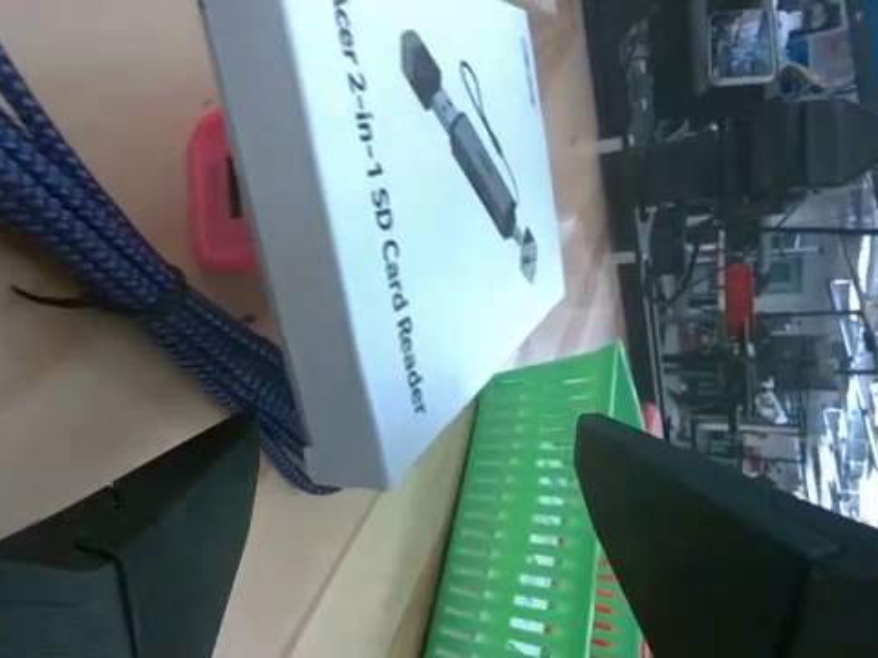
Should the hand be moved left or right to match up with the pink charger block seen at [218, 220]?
left
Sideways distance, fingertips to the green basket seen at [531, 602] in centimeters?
4.4cm right
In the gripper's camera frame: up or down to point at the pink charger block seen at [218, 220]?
up
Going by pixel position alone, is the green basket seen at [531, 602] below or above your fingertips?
below
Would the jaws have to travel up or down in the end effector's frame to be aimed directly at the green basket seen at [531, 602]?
down
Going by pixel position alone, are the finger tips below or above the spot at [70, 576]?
above
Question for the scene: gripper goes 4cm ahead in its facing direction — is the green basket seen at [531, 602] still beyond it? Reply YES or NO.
YES
